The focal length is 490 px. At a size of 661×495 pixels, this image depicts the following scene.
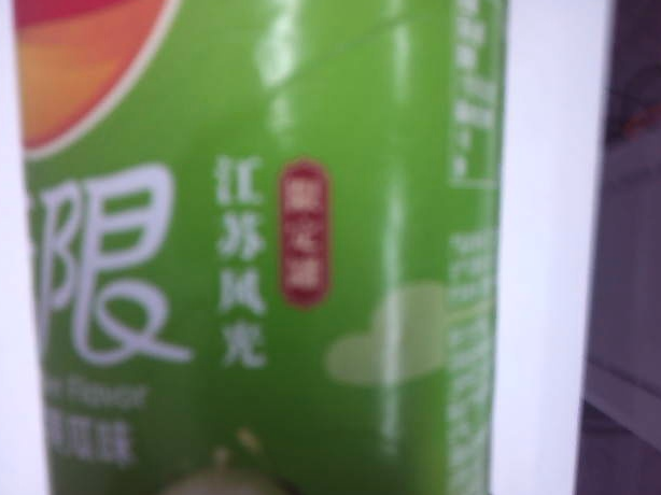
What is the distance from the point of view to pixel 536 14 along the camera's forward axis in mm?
293

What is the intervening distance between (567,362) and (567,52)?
185 mm

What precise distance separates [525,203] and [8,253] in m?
0.294

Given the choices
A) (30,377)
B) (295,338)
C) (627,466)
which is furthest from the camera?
(627,466)

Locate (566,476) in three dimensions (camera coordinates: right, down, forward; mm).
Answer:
(140, 135, 287)

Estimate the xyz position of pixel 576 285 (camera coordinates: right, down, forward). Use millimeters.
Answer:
(146, 23, 290)

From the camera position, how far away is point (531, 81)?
29.1 centimetres

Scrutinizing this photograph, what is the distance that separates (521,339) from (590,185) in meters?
0.101

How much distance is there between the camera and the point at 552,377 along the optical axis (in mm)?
288

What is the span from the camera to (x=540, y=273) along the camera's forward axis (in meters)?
0.289

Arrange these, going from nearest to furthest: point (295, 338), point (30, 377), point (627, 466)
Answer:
point (295, 338) → point (30, 377) → point (627, 466)

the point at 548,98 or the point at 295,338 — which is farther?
the point at 548,98

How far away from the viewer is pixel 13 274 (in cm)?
27.0

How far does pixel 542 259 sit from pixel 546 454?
4.51 inches

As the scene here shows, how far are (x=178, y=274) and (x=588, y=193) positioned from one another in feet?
0.959

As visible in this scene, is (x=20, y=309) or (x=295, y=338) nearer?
(x=295, y=338)

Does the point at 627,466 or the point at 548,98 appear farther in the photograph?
the point at 627,466

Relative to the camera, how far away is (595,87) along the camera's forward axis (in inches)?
11.58

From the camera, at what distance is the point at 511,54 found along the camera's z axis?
29.1 centimetres

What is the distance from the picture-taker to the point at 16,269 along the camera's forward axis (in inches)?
10.65

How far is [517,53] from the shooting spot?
29.2 cm

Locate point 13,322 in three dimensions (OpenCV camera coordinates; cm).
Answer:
(-17.2, 4.1, 26.9)

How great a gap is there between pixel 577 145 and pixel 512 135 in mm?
40
